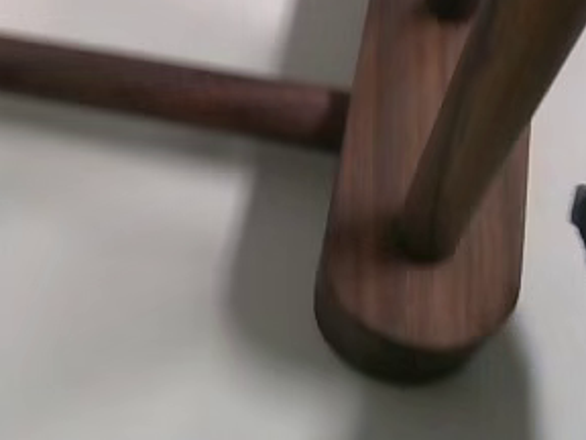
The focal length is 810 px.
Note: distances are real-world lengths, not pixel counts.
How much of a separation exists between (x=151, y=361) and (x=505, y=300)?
4.5 centimetres

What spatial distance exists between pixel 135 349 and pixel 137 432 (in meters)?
0.011

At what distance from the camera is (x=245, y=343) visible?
10.8 centimetres

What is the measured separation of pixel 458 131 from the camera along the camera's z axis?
0.260ft

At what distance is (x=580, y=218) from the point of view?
10.5 centimetres

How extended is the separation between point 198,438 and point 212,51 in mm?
60

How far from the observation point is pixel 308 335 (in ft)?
0.359

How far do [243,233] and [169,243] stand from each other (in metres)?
0.010

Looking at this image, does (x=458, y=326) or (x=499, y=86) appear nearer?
(x=499, y=86)

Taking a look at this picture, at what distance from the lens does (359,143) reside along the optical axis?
0.105 m

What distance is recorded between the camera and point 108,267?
0.111 m

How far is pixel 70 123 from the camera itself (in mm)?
121

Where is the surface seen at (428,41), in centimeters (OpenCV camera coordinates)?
(1.9, -2.5, 11.2)

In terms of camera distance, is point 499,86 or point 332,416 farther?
point 332,416

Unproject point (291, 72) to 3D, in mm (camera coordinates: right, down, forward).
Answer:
(0, -24, 128)

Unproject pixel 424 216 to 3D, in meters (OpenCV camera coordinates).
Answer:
(0.015, -0.001, 0.092)

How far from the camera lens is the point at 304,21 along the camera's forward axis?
0.132 m

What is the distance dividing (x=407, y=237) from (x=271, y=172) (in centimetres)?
2.9

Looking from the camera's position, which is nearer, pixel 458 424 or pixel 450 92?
pixel 450 92

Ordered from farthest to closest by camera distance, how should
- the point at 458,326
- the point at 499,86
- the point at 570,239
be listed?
1. the point at 570,239
2. the point at 458,326
3. the point at 499,86

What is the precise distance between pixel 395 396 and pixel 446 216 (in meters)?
0.028

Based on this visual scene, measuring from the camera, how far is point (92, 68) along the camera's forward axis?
11.3 centimetres

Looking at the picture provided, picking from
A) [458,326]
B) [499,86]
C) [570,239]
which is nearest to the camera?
[499,86]
